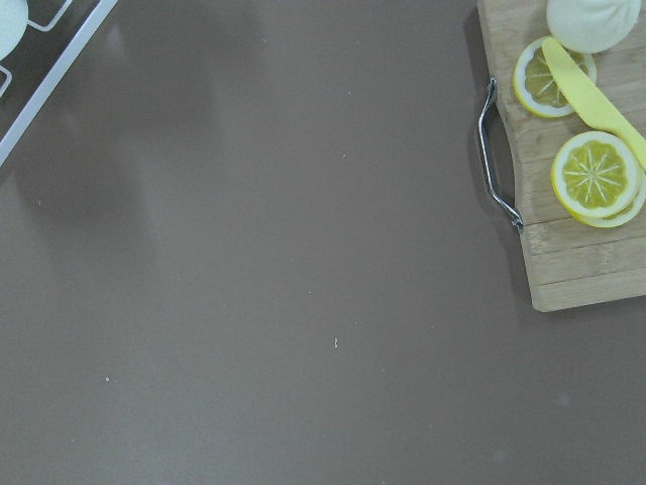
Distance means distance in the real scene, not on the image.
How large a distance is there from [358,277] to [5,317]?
29.4 centimetres

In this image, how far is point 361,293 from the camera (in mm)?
368

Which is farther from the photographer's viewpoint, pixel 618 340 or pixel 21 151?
pixel 21 151

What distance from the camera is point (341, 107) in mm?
367

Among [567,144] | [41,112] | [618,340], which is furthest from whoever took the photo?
[41,112]

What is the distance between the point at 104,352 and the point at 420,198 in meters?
0.282

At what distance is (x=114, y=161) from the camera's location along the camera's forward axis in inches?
14.95

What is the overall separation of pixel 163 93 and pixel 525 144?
282 mm

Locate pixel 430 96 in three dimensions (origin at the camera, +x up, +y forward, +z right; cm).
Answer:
(11.5, 36.3, 8.3)

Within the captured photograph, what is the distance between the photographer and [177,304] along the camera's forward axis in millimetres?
378

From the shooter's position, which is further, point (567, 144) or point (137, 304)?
point (137, 304)

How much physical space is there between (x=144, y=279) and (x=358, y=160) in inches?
7.73

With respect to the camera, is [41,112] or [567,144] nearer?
[567,144]

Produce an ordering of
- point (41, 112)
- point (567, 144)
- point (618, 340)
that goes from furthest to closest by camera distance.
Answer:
point (41, 112) > point (618, 340) > point (567, 144)

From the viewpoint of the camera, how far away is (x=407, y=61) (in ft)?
1.192

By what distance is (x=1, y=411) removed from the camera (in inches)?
15.28

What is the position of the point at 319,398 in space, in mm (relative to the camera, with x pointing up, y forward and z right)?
(-121, 371, -3)

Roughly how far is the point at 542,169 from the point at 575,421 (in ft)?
0.636

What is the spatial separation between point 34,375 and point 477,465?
1.195 ft

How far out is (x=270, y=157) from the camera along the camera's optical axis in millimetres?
371

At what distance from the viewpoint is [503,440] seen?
0.362 m

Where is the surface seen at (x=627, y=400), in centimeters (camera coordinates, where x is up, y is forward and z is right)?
(-11.8, 35.5, 23.1)

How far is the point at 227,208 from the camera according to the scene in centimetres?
37.4
